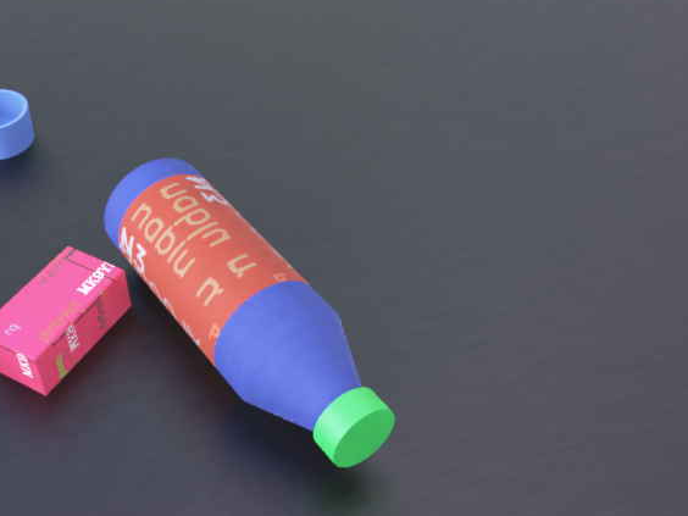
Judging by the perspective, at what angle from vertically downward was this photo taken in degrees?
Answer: ~46 degrees
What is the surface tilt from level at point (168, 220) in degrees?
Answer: ~24 degrees
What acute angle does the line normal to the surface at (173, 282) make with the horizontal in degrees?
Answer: ~28 degrees
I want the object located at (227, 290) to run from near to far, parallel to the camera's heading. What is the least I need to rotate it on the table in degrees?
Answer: ~38 degrees
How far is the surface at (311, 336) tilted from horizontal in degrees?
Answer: ~24 degrees
